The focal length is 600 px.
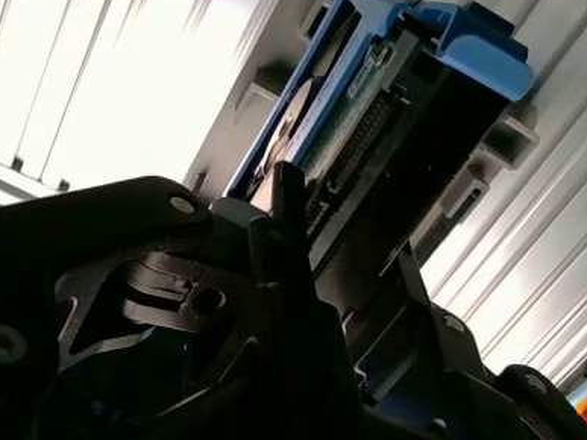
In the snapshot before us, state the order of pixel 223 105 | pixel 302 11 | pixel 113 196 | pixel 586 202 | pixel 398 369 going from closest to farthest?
pixel 113 196
pixel 398 369
pixel 302 11
pixel 223 105
pixel 586 202

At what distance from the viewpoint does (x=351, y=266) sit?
13.7cm

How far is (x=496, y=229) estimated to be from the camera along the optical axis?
0.501 meters

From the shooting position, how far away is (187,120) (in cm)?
46.6

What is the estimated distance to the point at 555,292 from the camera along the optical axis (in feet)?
1.724

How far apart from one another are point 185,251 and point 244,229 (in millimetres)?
18

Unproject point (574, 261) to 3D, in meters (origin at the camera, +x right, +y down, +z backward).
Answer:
(0.239, 0.036, -0.513)

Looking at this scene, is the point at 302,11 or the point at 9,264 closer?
the point at 9,264

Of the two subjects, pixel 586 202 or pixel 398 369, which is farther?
pixel 586 202

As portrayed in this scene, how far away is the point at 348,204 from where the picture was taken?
13.4cm

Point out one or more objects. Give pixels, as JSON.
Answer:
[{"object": "disk", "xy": [407, 88]}]

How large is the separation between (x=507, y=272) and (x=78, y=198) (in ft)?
1.565

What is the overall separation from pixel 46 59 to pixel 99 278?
407 millimetres

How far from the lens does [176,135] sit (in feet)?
1.549

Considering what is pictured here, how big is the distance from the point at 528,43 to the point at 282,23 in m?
0.175

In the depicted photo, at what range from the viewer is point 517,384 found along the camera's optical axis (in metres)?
0.118

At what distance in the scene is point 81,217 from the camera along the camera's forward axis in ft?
0.309

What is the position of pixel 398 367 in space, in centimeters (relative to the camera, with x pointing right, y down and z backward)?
(2.2, 3.1, -12.4)
